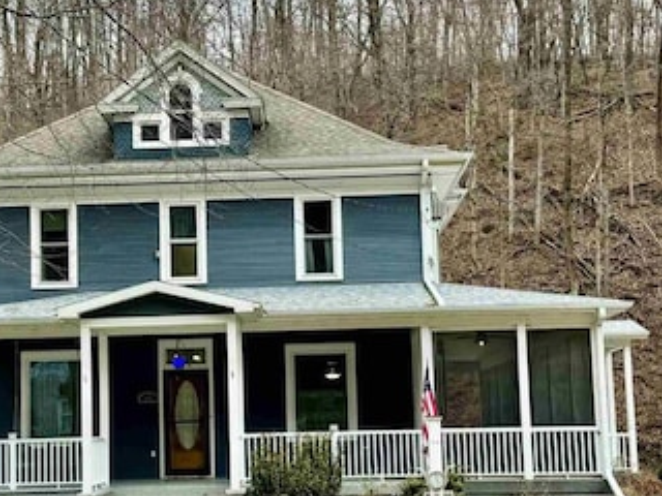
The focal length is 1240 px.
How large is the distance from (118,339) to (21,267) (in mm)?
2044

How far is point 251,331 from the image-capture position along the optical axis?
19.5 m

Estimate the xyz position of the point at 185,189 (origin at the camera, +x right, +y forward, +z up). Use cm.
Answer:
(-239, 2013, 97)

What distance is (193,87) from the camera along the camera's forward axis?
20311 millimetres

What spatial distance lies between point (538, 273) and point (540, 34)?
9.92 metres

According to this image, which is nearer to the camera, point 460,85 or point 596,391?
point 596,391

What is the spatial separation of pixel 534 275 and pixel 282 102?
39.6ft

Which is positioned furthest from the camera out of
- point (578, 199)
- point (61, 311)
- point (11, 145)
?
point (578, 199)

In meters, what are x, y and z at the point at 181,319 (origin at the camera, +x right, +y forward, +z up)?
(-2.14, 17.53, -1.02)

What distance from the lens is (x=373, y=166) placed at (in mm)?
19997

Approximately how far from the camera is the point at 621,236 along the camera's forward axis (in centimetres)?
3343

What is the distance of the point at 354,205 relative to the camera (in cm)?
2028

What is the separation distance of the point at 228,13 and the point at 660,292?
42.9 feet

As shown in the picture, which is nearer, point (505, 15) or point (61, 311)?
point (61, 311)

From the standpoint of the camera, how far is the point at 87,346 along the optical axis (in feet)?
57.4

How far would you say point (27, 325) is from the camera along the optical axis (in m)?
18.2

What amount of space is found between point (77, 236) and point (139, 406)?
297cm

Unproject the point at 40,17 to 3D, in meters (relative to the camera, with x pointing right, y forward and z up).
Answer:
(-2.39, 10.00, 1.90)

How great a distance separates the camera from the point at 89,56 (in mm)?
11776

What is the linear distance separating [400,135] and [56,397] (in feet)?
63.8

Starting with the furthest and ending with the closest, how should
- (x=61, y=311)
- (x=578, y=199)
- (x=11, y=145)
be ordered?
(x=578, y=199) > (x=11, y=145) > (x=61, y=311)

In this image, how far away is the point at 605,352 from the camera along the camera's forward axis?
20.0 metres
